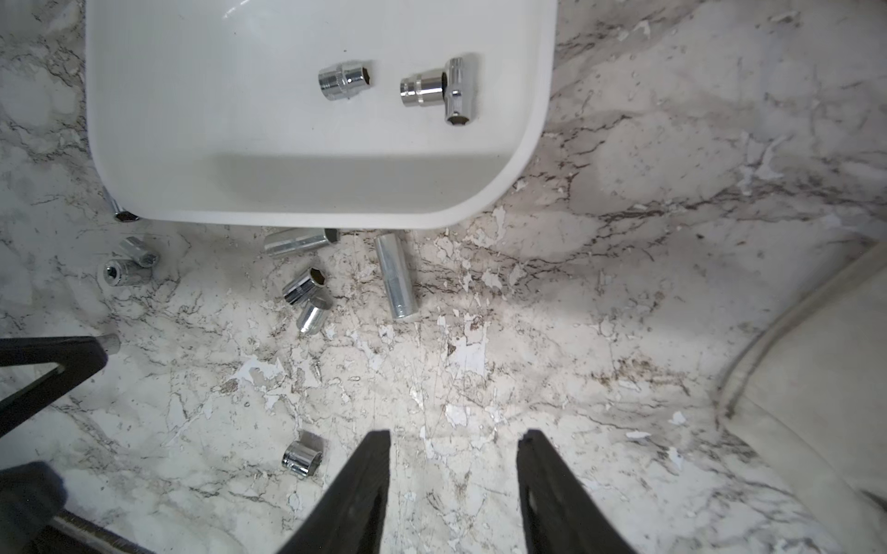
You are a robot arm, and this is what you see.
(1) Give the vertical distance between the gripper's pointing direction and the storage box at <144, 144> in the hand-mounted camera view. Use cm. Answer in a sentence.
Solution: In the eye-in-hand camera, the up/down gap between the gripper's aim and the storage box is 7 centimeters up.
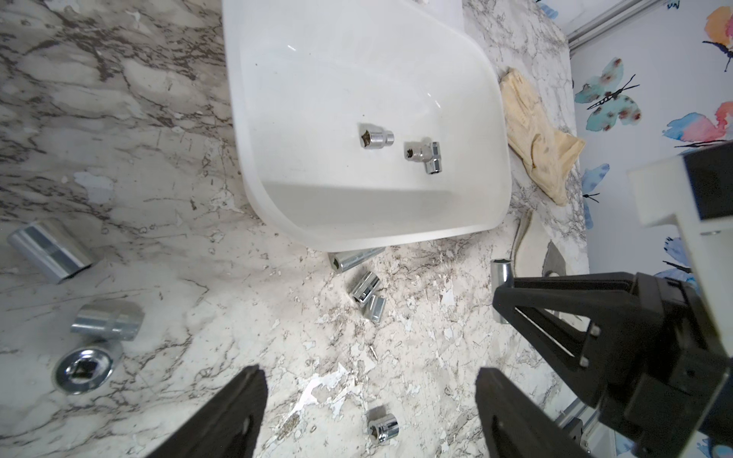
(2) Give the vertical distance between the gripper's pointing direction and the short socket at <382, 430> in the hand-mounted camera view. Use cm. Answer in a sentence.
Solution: In the eye-in-hand camera, the up/down gap between the gripper's aim and the short socket at <382, 430> is 14 centimeters down.
